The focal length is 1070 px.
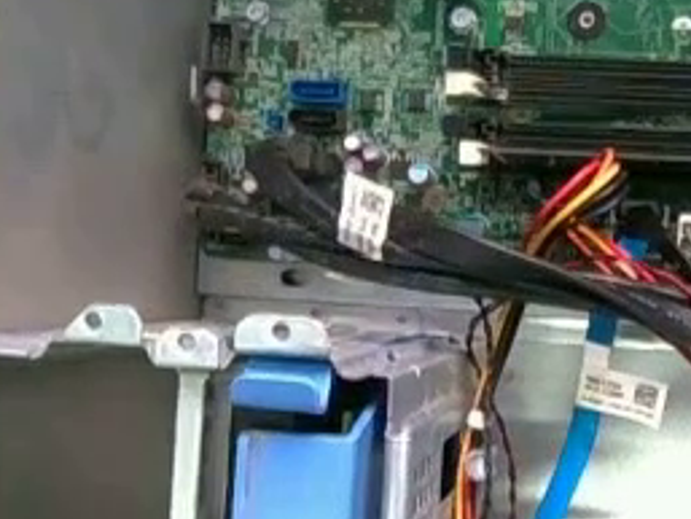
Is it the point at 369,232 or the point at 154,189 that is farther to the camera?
the point at 154,189

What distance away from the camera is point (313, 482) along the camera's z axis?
0.644 ft

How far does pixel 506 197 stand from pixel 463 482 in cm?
9.5

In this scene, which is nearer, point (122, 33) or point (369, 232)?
point (369, 232)

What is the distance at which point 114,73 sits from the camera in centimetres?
30.0

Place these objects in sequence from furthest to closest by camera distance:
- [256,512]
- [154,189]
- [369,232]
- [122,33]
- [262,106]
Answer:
[262,106] → [154,189] → [122,33] → [369,232] → [256,512]

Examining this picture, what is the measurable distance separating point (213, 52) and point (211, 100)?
15mm

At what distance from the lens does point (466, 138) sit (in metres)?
0.315

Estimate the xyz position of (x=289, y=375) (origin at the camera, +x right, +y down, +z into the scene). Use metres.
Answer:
(-0.010, 0.021, 0.195)

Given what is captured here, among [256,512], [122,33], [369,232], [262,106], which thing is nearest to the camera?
[256,512]

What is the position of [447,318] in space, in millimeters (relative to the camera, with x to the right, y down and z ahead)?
(33, 19, 340)

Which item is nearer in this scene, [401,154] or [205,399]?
[205,399]

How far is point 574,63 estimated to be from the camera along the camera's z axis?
31.7 cm

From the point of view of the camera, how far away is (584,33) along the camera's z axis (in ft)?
1.054

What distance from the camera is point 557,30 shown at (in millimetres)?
325

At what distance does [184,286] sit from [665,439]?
16.0 centimetres

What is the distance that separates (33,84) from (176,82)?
0.075 metres

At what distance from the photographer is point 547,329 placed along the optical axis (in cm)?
33.5

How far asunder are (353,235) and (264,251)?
8.0 centimetres

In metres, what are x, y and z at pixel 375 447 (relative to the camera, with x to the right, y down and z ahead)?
(0.006, 0.036, 0.206)

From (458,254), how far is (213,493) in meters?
0.086

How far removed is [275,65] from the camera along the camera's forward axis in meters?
0.347

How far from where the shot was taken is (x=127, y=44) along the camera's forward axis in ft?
1.003
